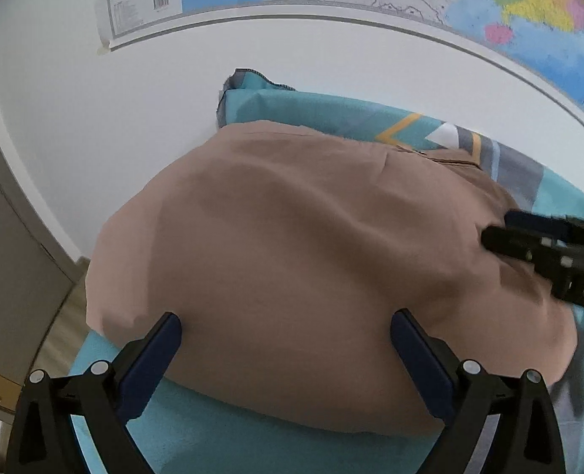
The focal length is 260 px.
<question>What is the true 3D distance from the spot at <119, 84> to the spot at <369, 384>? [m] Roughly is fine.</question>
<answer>0.47 meters</answer>
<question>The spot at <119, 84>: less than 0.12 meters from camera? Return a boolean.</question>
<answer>False</answer>
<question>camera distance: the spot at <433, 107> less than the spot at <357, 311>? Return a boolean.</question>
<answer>False</answer>
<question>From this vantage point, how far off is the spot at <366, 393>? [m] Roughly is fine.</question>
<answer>0.09 meters</answer>
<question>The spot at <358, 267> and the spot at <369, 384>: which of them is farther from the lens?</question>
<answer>The spot at <358, 267></answer>
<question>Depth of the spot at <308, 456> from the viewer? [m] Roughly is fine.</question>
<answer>0.09 meters</answer>
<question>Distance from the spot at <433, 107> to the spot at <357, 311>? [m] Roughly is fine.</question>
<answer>0.25 meters</answer>
